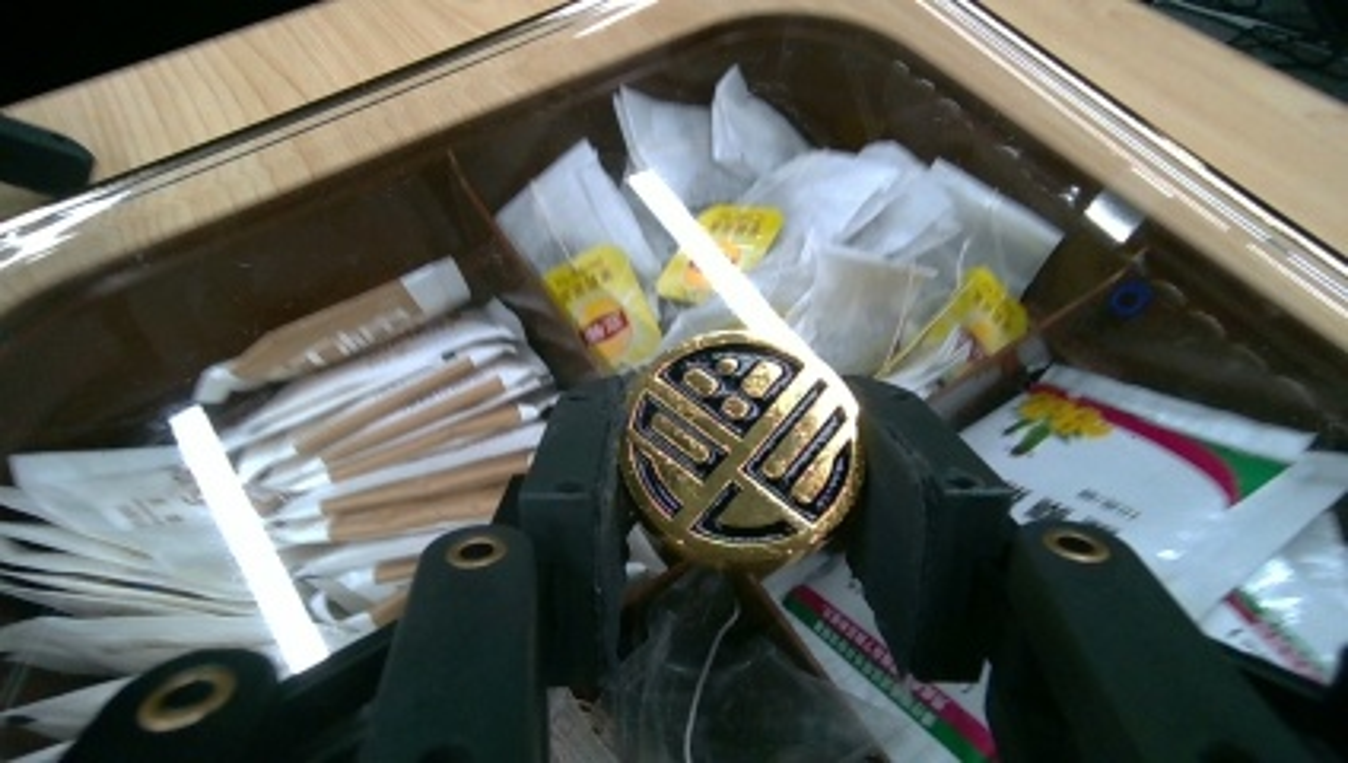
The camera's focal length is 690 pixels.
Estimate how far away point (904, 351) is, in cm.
15.9
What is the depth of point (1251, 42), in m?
1.41
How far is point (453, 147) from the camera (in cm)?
18.1
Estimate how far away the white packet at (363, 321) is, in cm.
15.3
